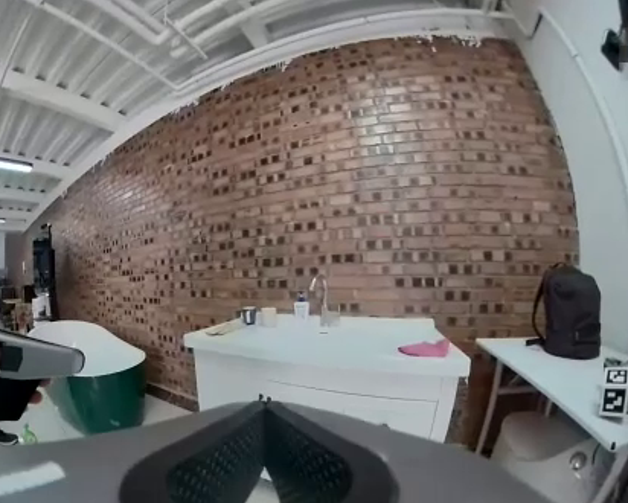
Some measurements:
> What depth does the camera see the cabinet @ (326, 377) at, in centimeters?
About 67.9 cm.
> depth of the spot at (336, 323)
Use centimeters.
About 110.6 cm.
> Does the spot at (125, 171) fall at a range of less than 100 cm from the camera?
No.
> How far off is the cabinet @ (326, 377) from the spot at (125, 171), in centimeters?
About 239.5 cm.
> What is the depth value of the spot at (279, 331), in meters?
About 1.013 m.
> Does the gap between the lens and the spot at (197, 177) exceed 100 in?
No.
